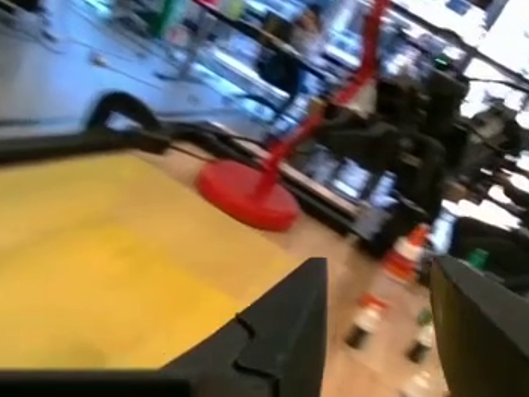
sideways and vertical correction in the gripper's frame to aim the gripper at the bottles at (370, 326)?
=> right: 2.1 cm and down: 23.4 cm
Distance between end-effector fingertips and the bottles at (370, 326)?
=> 39.7 cm
